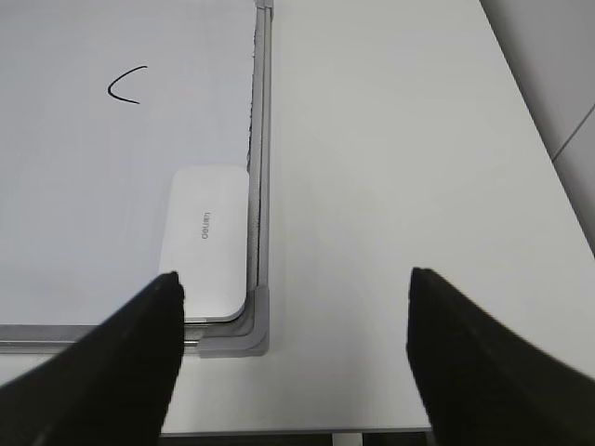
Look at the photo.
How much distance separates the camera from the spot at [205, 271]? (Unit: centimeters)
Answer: 33 cm.
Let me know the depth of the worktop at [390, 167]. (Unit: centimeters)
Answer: 42 cm.
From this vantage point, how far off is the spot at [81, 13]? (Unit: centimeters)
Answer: 52 cm.
